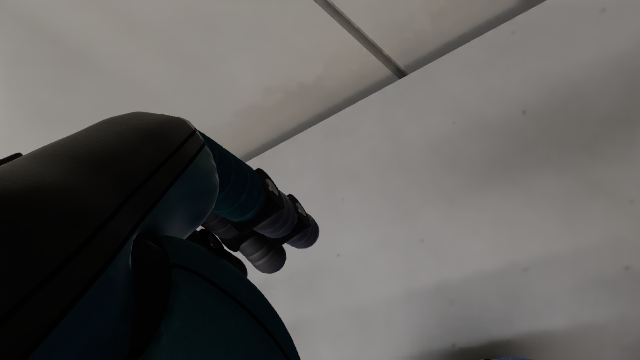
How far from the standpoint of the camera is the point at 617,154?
0.34 metres

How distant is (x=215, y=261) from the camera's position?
0.10 metres

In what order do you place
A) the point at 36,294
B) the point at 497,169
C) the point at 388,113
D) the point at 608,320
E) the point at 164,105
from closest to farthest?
1. the point at 36,294
2. the point at 608,320
3. the point at 497,169
4. the point at 388,113
5. the point at 164,105

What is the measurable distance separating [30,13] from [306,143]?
29.6 centimetres

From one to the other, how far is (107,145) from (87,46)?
0.53m

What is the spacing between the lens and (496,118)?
41.4 cm

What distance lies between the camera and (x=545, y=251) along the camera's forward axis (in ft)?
1.12

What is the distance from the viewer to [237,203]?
0.16 meters

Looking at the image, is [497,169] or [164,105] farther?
[164,105]

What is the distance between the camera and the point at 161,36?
0.56 meters

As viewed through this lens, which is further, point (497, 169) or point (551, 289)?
point (497, 169)

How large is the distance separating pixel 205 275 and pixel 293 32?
0.48m

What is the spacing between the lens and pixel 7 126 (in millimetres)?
702

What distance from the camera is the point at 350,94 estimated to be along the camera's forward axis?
612mm

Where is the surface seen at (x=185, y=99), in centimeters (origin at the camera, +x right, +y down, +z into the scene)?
(-15.2, -9.1, 63.7)

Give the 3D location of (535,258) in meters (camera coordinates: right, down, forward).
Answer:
(0.131, 0.048, 0.343)

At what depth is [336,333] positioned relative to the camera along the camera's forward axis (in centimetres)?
42.8

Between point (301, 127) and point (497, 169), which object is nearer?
point (497, 169)

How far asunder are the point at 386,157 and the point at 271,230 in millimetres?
301

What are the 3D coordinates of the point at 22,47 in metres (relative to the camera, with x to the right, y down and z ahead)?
(-0.309, -0.138, 0.585)

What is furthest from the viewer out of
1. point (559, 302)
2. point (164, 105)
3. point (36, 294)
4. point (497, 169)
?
point (164, 105)

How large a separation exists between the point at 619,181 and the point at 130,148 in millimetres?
307

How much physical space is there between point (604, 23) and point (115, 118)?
36.7 cm
